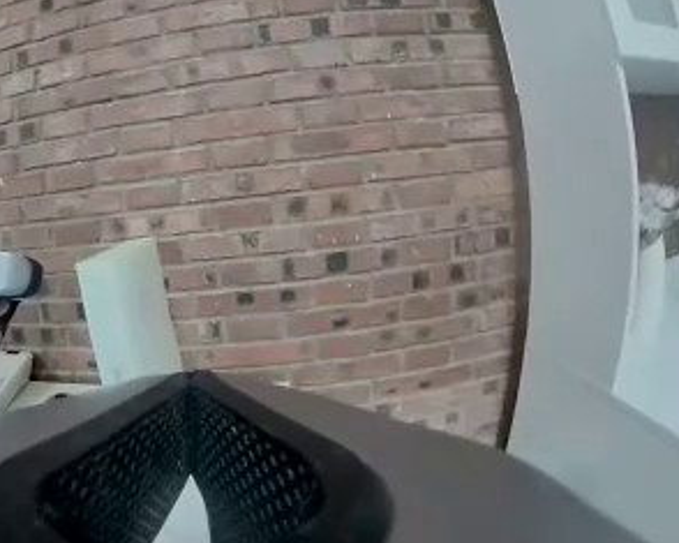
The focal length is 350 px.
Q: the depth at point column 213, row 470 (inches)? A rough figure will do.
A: Close to 4 inches.
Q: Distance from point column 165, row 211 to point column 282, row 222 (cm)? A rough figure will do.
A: Somewhere around 23 centimetres.
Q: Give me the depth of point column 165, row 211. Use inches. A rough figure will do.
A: 24 inches, roughly.
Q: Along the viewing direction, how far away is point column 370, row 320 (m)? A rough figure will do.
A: Approximately 0.77 metres.
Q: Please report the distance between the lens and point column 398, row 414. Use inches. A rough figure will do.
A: Roughly 33 inches.
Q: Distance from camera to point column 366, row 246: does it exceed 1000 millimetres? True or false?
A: false
